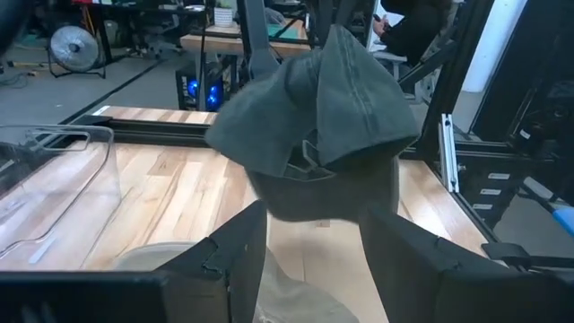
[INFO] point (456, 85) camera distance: 53 centimetres
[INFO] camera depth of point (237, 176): 52 centimetres
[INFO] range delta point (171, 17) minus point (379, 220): 352 centimetres
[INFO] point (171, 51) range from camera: 393 centimetres
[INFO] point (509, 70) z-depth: 233 centimetres
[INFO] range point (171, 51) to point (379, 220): 445 centimetres
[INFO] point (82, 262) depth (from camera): 34 centimetres
